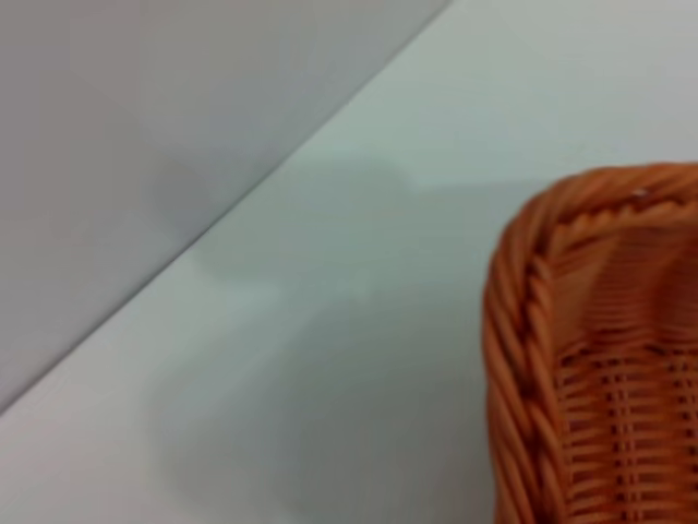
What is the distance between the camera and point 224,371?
0.299m

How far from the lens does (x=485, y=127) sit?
306 mm

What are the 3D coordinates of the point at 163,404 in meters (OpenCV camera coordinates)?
(-0.080, 0.063, 0.301)

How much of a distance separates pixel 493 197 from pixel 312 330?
101mm

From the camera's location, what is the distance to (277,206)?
1.025 feet

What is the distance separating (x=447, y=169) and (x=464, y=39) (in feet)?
0.217

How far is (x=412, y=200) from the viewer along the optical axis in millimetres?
304

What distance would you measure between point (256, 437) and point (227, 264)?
0.260 feet

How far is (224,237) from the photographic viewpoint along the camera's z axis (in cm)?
31.3

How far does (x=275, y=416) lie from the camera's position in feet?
0.954

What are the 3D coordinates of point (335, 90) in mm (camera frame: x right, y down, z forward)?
(-3, -81, 307)

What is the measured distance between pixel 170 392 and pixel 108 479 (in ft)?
0.151

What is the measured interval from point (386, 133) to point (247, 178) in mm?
69

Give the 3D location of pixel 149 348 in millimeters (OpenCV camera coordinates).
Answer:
(-88, 39, 307)

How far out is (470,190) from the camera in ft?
0.984

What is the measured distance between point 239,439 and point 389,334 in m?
0.080

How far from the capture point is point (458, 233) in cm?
29.6

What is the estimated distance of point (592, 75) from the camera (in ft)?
1.017
